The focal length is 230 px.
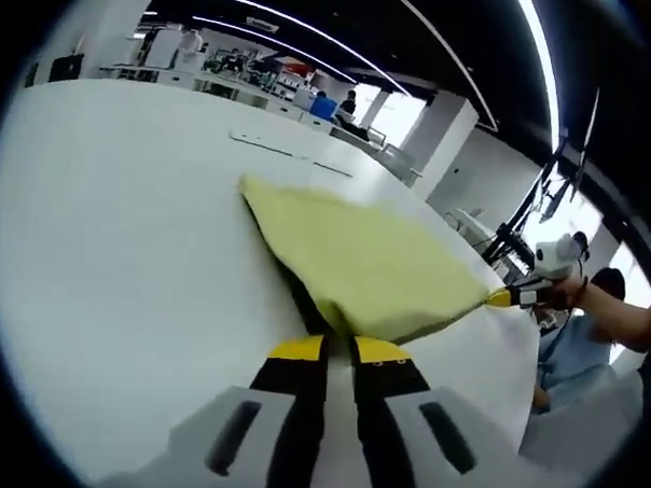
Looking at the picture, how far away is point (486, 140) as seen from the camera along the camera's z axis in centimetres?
389.5

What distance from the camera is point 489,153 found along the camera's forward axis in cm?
385.1

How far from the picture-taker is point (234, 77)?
3775mm

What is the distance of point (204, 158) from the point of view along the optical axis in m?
0.25

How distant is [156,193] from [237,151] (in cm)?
19.2

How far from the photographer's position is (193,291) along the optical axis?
0.378 ft

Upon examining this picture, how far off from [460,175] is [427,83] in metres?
2.30

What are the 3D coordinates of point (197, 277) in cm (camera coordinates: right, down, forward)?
(-7.9, 2.0, 12.4)

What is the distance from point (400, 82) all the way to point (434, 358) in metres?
6.59

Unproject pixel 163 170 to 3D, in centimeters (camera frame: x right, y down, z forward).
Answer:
(-17.1, -7.6, 18.6)

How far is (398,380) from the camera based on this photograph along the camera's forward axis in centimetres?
7.2

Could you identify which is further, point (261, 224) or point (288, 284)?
point (261, 224)

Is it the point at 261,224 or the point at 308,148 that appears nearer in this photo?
the point at 261,224

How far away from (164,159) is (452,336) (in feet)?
1.22

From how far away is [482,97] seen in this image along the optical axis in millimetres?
2791

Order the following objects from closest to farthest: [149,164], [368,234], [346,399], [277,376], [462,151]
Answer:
[277,376] < [346,399] < [149,164] < [368,234] < [462,151]

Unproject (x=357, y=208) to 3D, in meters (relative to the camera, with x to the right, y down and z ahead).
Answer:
(0.048, -0.054, 0.341)

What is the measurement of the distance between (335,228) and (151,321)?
0.20m

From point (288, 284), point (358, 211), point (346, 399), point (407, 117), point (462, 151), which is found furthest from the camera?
point (407, 117)

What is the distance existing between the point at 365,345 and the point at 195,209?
0.544 ft

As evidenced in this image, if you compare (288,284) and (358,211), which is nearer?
(288,284)

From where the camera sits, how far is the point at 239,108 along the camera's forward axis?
0.65 metres

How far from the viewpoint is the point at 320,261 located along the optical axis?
0.18m
